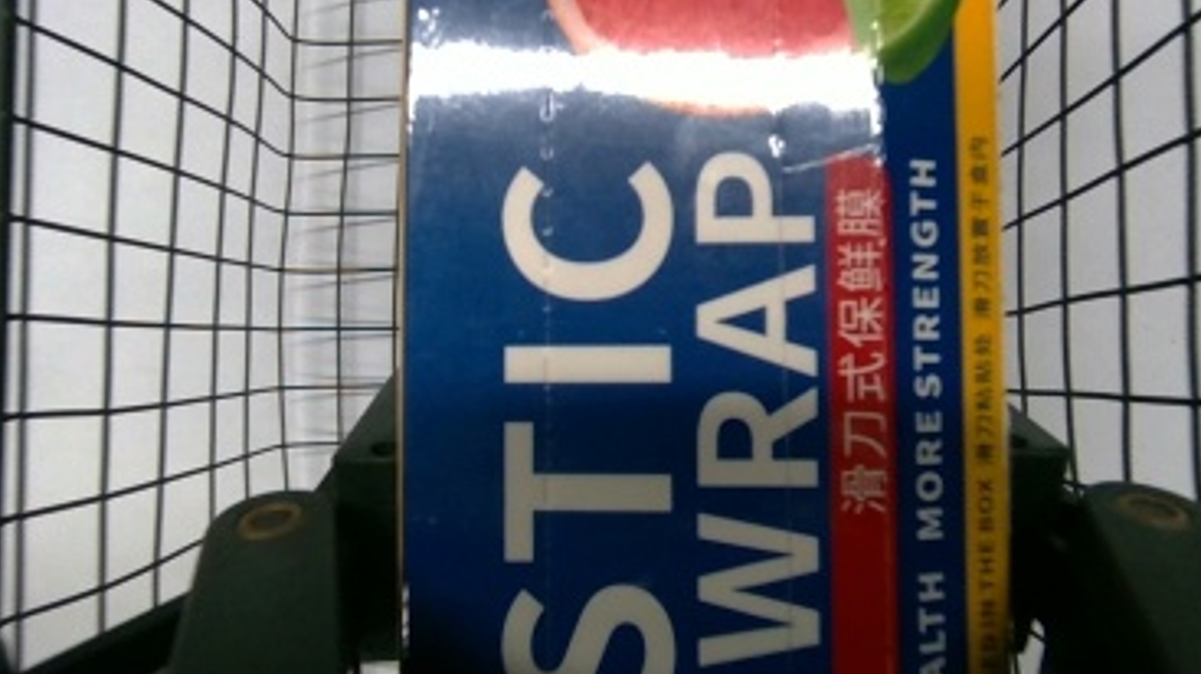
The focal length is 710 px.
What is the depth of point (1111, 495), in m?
0.063
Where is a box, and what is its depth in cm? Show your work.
Location: (708, 472)
Endpoints: (407, 328), (999, 328)
Apparent size = 999 - 407 = 592 px
True size ~ 4.5 cm
Depth = focal length * true size / apparent size = 710 * 4.5 / 592 = 5.4 cm
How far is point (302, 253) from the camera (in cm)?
16.6
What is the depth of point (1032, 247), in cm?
13.7
